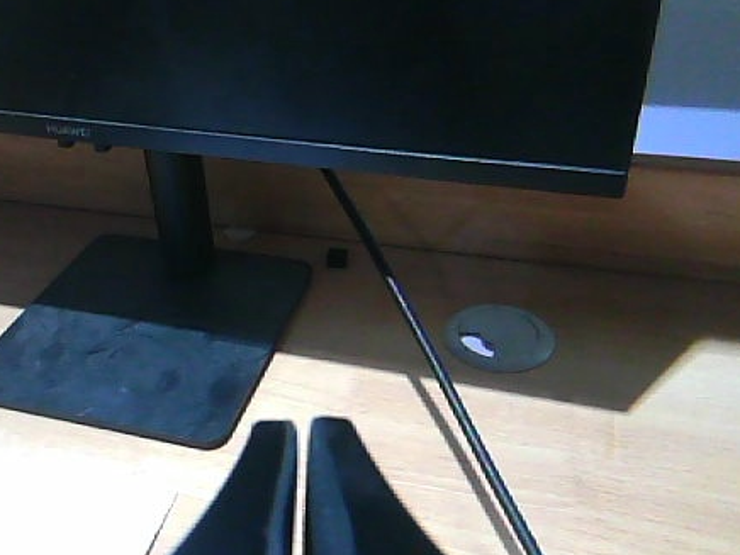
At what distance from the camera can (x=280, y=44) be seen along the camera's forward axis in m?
0.371

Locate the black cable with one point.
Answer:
[479,455]

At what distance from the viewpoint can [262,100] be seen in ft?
1.272

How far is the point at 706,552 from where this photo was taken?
41.2 centimetres

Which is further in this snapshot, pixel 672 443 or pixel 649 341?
pixel 649 341

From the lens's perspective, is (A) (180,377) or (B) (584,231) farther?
(B) (584,231)

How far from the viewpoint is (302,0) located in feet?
1.176

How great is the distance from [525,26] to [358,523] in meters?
0.295

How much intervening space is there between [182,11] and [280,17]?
4.7 cm

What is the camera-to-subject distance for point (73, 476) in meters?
0.442

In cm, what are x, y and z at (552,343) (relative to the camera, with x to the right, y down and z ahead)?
(11.3, 4.1, 53.4)

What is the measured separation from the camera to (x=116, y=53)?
392 mm

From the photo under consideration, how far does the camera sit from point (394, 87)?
0.369 meters

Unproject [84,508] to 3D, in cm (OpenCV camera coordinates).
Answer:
(-14.6, 11.8, 42.4)

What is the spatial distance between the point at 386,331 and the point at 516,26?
0.247 meters

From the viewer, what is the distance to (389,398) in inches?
19.51

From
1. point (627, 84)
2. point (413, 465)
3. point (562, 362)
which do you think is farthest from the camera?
point (562, 362)

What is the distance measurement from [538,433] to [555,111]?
194 millimetres
